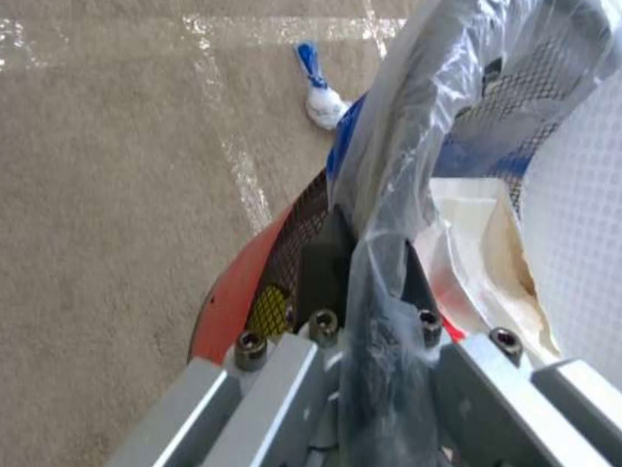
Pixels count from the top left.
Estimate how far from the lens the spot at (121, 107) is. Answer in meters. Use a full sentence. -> Along the camera's viewing axis, the spot at (121, 107) is 0.444 meters out.
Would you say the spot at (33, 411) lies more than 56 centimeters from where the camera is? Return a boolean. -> false
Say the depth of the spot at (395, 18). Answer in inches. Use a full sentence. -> Seen from the camera, the spot at (395, 18) lies at a depth of 40.7 inches.
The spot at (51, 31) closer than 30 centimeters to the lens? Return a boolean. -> false
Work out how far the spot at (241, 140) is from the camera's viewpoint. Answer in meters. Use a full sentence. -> Seen from the camera, the spot at (241, 140) lies at a depth of 0.559 meters.
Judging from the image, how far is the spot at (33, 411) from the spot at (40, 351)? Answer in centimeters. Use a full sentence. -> The distance separating the spot at (33, 411) and the spot at (40, 351) is roughly 4.0 centimeters.
